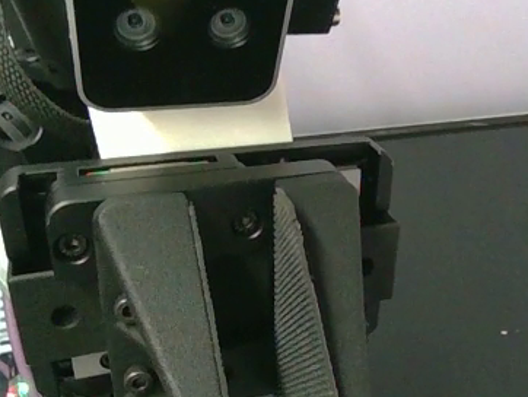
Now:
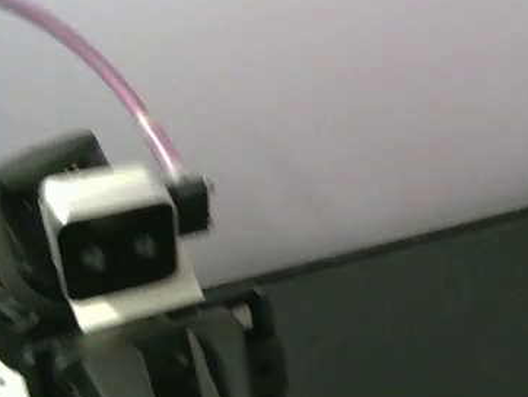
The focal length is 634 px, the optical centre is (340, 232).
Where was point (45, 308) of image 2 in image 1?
[55, 122]
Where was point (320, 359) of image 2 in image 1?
hidden
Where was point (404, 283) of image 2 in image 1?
[459, 172]
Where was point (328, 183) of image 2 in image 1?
[389, 44]
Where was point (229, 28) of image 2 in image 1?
out of view
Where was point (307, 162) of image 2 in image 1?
[369, 15]
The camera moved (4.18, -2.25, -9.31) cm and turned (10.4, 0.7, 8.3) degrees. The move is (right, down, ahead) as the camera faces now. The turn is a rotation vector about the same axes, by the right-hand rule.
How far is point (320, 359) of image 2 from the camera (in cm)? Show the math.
In image 1: hidden, so can't triangulate
Estimated depth ≈ 71.4 cm
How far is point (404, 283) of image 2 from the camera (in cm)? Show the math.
In image 1: (459, 172)
Lens distortion: small
Corrected for the turn = (459, 172) rotated by (-10.4, -0.7, -8.3) degrees = (449, 271)
Shift in x = 449 − 404 = 45 px
Pixels from centre = 449 − 340 = 109 px
Depth = (focal length × move right − pixels from centre × move ahead) ÷ shift = (634 × 4.18 − 109 × (-9.31)) ÷ 45 = (2650.12 − (-1014.79)) ÷ 45 = 3664.91 ÷ 45 = 81.4 cm
